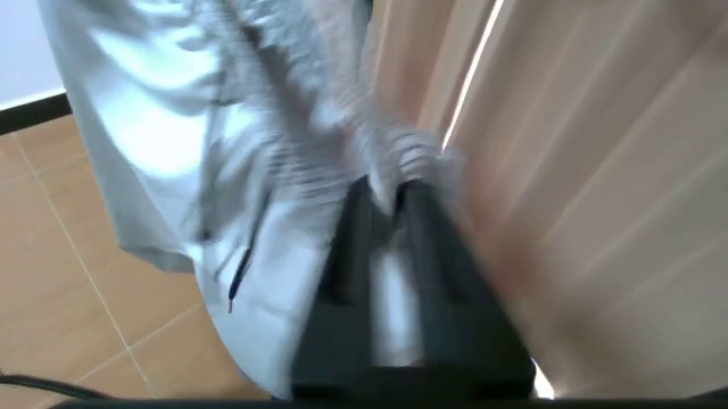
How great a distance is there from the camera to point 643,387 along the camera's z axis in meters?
0.652

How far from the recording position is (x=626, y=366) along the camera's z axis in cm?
67.0
